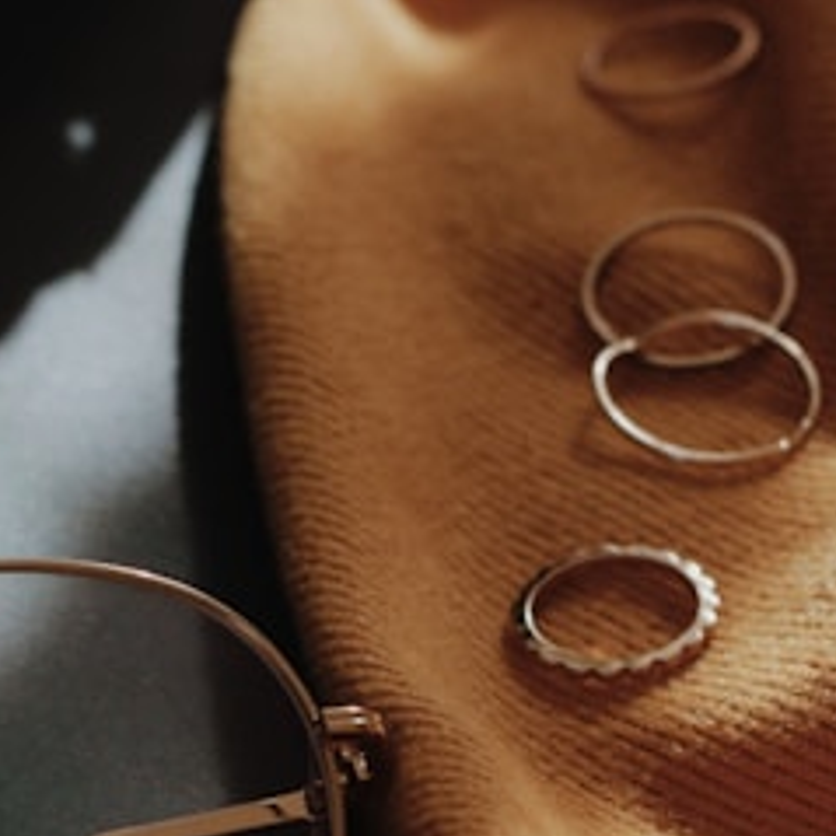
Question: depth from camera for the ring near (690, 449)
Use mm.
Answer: 311 mm.

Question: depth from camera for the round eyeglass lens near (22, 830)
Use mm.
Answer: 294 mm.

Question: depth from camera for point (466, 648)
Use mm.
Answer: 301 mm.

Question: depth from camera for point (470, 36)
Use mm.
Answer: 354 mm.

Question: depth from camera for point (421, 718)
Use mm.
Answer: 290 mm.

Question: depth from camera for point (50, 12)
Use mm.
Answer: 355 mm.

